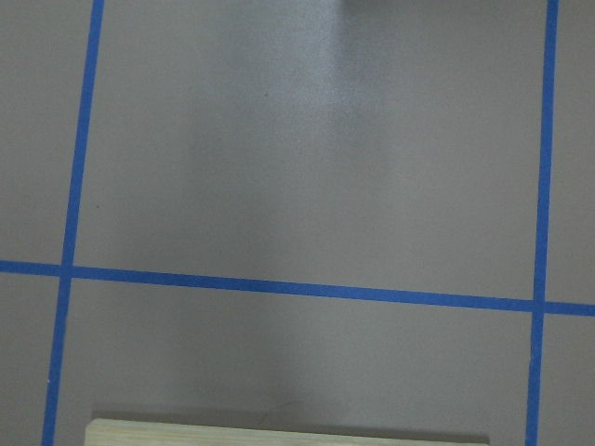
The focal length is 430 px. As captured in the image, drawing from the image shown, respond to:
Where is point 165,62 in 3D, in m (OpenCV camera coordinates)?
(-0.116, -0.140, 0.377)

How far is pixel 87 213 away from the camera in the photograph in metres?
0.368

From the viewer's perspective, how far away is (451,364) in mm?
362

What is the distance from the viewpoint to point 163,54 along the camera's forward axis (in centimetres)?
37.8

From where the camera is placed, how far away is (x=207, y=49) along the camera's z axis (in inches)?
14.89

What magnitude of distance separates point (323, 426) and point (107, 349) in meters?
0.192

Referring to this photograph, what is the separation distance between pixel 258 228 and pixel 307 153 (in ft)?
0.252

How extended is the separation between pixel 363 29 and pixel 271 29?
81 millimetres

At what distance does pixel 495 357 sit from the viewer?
1.190 feet

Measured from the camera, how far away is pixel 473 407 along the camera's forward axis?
360mm

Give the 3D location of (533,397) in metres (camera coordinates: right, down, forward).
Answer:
(0.197, 0.148, 0.361)

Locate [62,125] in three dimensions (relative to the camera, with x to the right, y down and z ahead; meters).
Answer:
(-0.205, -0.083, 0.373)

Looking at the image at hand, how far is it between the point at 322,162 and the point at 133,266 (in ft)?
0.604

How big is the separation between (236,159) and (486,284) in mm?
240

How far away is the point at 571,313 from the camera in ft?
1.199

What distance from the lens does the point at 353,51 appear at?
37.9 centimetres

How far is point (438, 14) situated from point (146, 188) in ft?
0.982

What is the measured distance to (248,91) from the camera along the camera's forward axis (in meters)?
0.376
